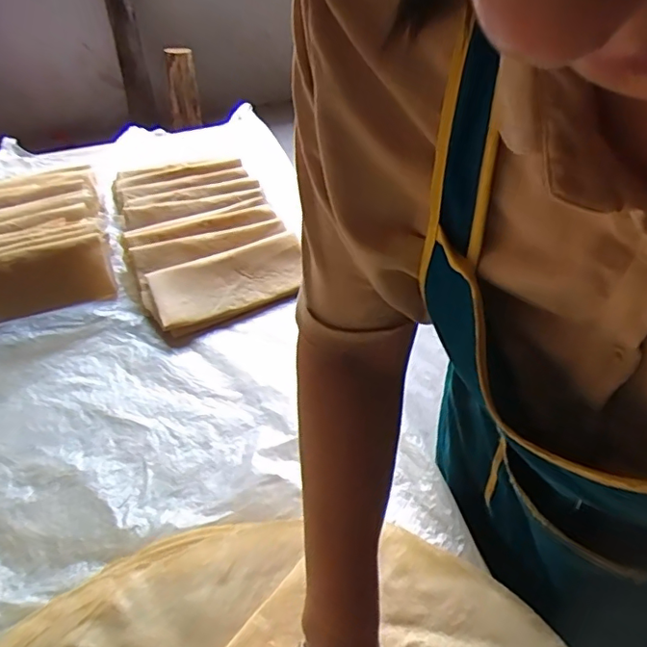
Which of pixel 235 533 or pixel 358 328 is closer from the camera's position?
pixel 358 328

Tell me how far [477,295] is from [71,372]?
681 millimetres

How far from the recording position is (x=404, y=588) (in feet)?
1.666

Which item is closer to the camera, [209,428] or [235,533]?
[235,533]

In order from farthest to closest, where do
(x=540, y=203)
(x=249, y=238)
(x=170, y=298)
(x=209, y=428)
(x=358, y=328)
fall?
1. (x=249, y=238)
2. (x=170, y=298)
3. (x=209, y=428)
4. (x=358, y=328)
5. (x=540, y=203)

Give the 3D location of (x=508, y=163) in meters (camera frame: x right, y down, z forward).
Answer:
(0.077, -0.067, 0.224)

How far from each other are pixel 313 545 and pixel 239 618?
15.1 centimetres

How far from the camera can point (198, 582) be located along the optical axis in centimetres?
51.8

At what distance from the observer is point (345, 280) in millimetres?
332

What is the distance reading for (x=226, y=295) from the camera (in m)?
0.858

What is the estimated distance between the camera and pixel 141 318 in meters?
0.852

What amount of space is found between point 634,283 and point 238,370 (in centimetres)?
63.2

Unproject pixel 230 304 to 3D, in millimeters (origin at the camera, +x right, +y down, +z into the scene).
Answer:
(-146, -30, 853)

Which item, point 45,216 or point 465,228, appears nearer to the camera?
point 465,228

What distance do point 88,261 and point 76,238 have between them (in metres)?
0.044

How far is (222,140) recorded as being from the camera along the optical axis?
137.9 centimetres

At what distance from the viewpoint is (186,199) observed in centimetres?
104.4

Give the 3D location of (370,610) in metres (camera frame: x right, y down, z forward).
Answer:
(0.034, 0.212, 0.403)

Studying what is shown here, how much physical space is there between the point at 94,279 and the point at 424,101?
85.8 cm

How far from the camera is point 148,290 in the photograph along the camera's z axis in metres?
0.859

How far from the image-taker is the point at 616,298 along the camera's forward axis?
20.7 cm

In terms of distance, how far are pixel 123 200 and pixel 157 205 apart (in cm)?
7.7

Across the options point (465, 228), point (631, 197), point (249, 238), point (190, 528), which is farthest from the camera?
point (249, 238)
